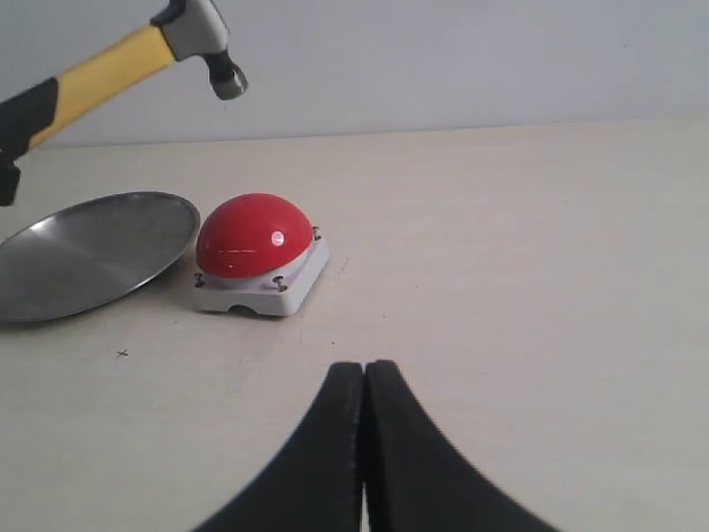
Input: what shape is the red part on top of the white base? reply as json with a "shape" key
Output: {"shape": "dome"}
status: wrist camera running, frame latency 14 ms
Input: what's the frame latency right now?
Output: 14 ms
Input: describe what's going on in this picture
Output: a pale tabletop sits in front of a plain light wall, with a red dome button on a white base and a shiny metal dish on the left side. a hammer with a yellow and black handle reaches in from the upper left, and dark gripper fingers poke up from the bottom. the right side of the table is empty.
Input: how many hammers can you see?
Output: there's one hammer, at the upper left.
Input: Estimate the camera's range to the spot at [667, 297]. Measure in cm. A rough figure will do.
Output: 38cm
